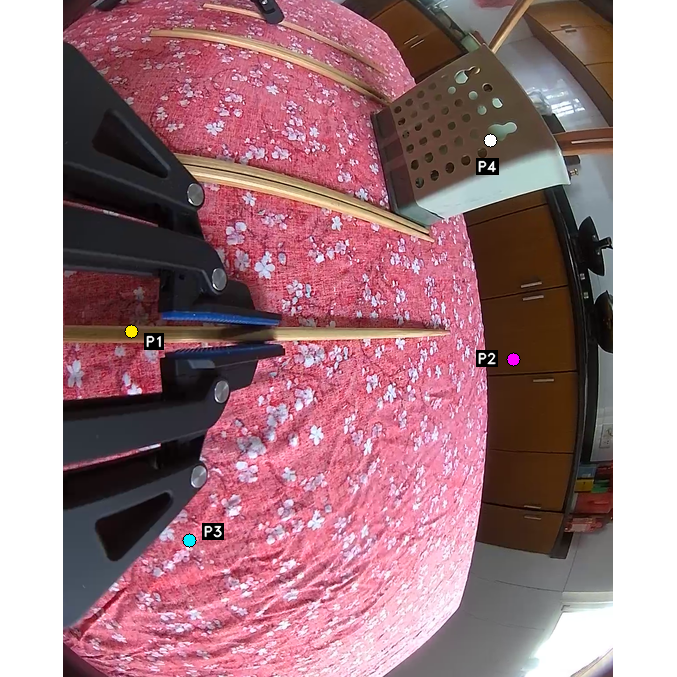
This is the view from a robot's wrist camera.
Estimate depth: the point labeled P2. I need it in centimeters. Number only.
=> 112.0
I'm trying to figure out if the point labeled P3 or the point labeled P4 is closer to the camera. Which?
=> point labeled P3
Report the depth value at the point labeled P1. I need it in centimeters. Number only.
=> 8.9
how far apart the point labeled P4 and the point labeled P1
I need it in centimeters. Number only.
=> 23.0
